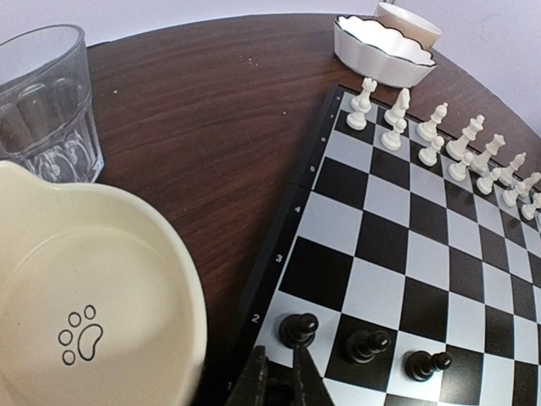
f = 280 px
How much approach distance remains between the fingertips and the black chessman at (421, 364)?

6 mm

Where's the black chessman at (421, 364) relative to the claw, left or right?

Right

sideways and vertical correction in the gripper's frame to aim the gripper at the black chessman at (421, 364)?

65 mm right, 21 mm down

